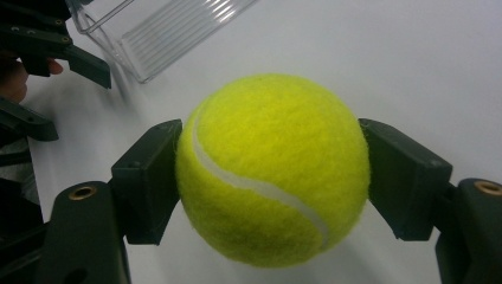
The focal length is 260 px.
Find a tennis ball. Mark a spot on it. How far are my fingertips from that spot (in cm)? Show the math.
Where the fingertips would meet: pixel (270, 161), depth ≈ 11.2 cm
Tennis ball: pixel (272, 163), depth ≈ 7.0 cm
Forward = object depth − fingertip depth = 7.0 − 11.2 = -4.2 cm
Right of the fingertips ≈ -0.3 cm
Down from the fingertips ≈ -0.2 cm
Total distance = √(forward² + right² + down²) = √((-4.2)² + (-0.3)² + (-0.2)²) = 4.2 cm
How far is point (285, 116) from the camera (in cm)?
7.5
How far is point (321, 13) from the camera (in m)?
0.23
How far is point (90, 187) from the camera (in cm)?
7.1
